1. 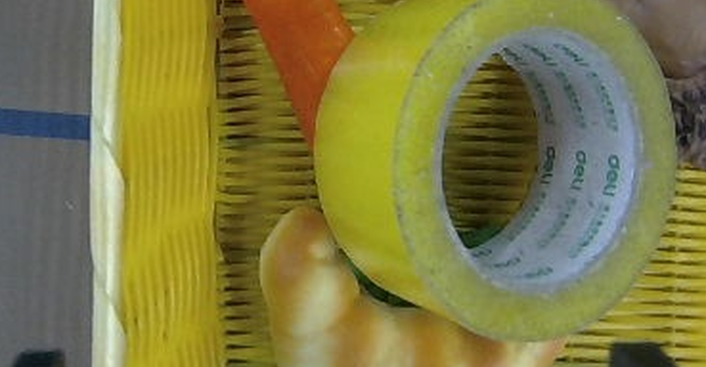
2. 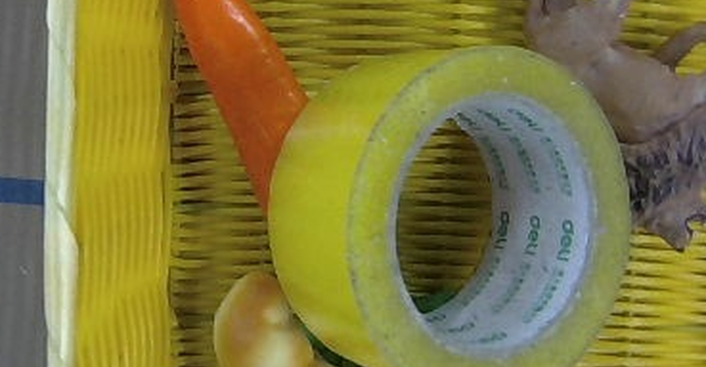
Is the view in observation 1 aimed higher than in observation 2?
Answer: no
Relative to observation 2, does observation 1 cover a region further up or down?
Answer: down
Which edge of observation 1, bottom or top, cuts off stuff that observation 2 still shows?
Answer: top
